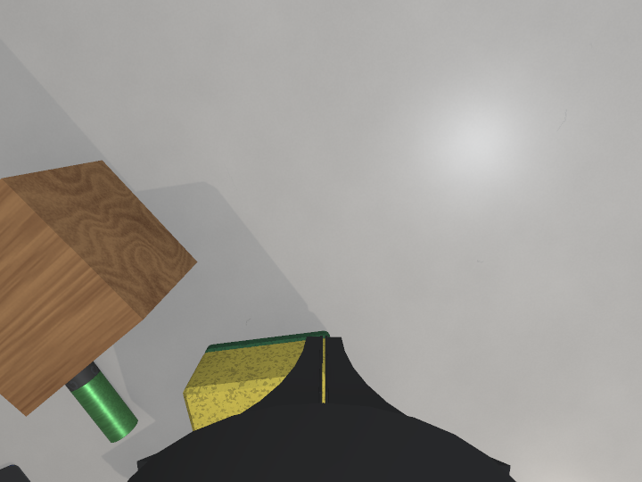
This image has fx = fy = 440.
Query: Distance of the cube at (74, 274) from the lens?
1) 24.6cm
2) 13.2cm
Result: 2)
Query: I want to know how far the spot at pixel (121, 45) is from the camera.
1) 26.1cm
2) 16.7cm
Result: 2)
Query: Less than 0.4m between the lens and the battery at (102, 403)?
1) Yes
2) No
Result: 1)
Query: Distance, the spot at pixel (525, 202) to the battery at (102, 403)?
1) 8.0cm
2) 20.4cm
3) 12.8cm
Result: 2)
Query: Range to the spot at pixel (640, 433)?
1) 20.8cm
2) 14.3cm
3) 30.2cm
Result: 1)
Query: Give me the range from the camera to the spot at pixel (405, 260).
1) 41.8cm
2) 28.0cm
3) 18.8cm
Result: 3)
